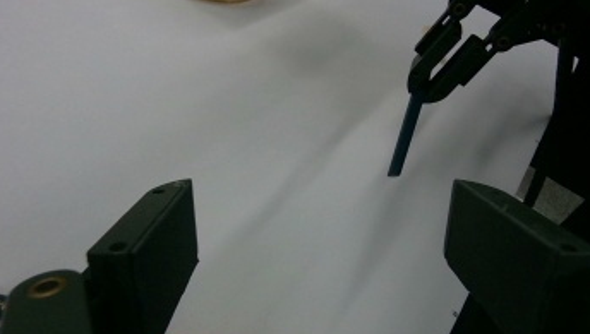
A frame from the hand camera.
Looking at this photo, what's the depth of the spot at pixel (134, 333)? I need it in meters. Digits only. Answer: 0.068
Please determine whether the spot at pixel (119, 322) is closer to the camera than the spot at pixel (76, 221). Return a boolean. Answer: True
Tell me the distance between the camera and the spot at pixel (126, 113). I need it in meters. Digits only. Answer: 0.228
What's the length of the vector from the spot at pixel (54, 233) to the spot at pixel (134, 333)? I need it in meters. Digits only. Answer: 0.134
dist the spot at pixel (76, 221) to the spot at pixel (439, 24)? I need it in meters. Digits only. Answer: 0.208
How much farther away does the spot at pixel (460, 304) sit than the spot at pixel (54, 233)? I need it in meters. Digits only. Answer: 0.035
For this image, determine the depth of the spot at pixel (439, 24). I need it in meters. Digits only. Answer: 0.194
